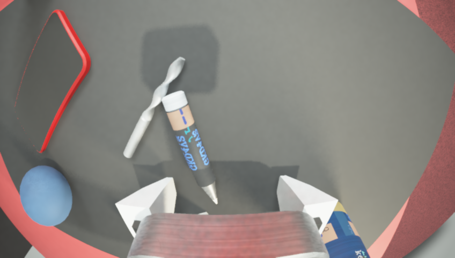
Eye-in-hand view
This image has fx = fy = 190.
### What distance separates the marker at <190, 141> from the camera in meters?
Approximately 0.111 m

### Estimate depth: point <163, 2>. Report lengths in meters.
Approximately 0.091 m

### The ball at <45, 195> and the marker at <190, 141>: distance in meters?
Approximately 0.157 m

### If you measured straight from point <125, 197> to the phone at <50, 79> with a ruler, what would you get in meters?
Approximately 0.129 m

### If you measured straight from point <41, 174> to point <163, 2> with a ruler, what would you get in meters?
Approximately 0.189 m

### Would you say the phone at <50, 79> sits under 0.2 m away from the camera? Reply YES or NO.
YES

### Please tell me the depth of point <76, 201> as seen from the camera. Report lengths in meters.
Approximately 0.166 m

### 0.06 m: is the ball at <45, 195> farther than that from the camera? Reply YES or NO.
YES

